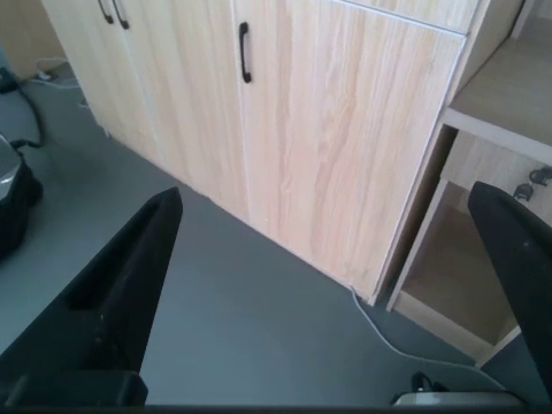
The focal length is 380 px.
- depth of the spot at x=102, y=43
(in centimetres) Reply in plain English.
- The image puts the spot at x=102, y=43 at a depth of 110.8 cm.
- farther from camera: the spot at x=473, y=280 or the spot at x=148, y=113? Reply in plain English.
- For the spot at x=473, y=280 versus the spot at x=148, y=113, the deeper object is the spot at x=148, y=113.
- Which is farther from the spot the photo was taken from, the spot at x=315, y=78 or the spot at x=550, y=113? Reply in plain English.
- For the spot at x=315, y=78 versus the spot at x=550, y=113, the deeper object is the spot at x=315, y=78.
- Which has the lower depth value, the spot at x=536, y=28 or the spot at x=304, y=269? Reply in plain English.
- Weighing the spot at x=536, y=28 against the spot at x=304, y=269 for camera distance, the nearer is the spot at x=536, y=28.
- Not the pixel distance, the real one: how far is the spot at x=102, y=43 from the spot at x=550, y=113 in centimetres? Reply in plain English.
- The spot at x=102, y=43 and the spot at x=550, y=113 are 111.6 cm apart.
